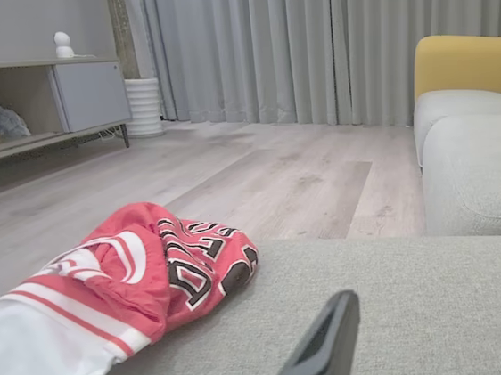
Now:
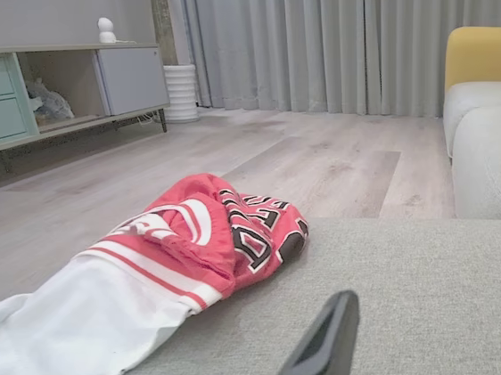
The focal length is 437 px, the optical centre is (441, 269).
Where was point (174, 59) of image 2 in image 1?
[136, 72]
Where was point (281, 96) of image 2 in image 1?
[248, 108]
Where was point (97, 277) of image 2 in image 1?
[18, 323]
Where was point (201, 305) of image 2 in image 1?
[126, 352]
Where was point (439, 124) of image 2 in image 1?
[410, 133]
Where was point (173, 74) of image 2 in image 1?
[135, 88]
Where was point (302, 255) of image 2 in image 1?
[249, 285]
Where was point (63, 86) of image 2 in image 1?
[18, 104]
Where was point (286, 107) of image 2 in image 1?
[254, 119]
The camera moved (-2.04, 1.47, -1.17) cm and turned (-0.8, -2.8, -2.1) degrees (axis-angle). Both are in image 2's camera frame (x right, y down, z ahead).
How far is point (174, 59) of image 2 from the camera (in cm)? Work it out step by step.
Match in image 1: (136, 72)
Lens distortion: too large to triangulate
Depth ≈ 285.0 cm
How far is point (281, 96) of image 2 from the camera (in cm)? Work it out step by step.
Match in image 1: (248, 108)
Lens distortion: small
Corrected for the turn = (248, 108) rotated by (0.8, 2.8, 2.1) degrees = (278, 98)
Disparity in x = 278 - 281 = -3 px, too small to triangulate
Depth ≈ 352.7 cm
